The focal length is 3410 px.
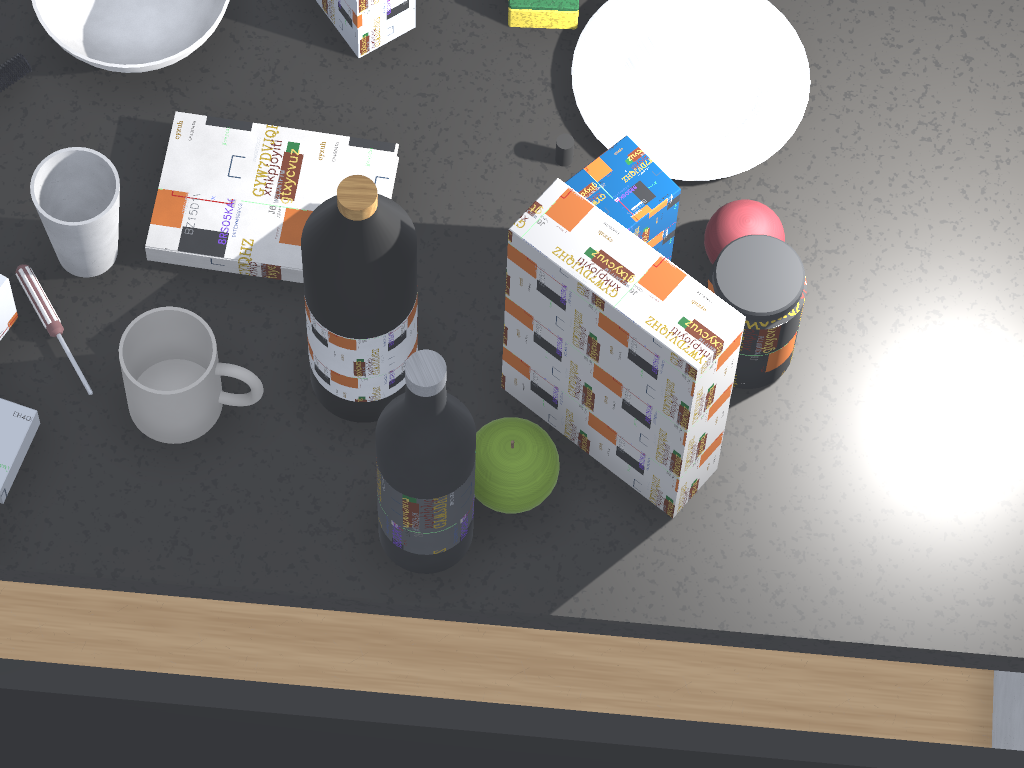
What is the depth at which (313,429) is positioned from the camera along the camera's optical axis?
2770 millimetres

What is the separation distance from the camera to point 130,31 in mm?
2922

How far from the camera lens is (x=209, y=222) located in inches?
111.13

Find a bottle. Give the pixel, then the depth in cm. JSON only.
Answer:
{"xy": [359, 299], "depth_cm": 257.2}

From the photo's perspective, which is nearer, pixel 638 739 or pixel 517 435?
pixel 638 739

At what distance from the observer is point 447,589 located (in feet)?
8.90

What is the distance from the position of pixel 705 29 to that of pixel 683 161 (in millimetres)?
136

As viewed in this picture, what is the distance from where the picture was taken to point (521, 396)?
2.77 m

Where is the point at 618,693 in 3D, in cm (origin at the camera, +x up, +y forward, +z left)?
(-31.7, 349.5, -10.9)

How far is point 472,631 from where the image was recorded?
3.52 meters

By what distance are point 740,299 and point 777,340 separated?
59 millimetres

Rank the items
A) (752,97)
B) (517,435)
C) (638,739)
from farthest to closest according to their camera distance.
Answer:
1. (752,97)
2. (517,435)
3. (638,739)

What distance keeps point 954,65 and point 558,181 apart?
52.3cm

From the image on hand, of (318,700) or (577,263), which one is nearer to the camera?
(318,700)

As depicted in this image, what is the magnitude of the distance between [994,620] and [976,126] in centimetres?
45.1

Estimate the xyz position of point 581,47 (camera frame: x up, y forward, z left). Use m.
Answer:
(0.287, 2.911, -0.059)

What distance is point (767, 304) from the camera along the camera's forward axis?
2.68 meters

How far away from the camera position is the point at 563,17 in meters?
2.92
